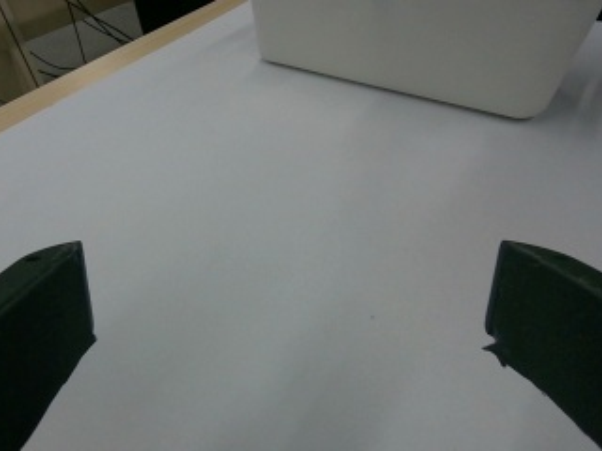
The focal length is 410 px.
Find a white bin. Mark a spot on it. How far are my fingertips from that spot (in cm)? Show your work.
Where the fingertips would meet: pixel (290, 252), depth ≈ 11.4 cm
White bin: pixel (476, 53), depth ≈ 29.9 cm
Ahead = object depth − fingertip depth = 29.9 − 11.4 = 18.5 cm
Right of the fingertips ≈ 15.3 cm
Down from the fingertips ≈ -13.5 cm
Total distance = √(ahead² + right² + down²) = √(18.5² + 15.3² + (-13.5)²) = 27.5 cm
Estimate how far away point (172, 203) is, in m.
0.281
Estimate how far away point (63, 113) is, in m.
0.379
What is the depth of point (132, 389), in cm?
18.9
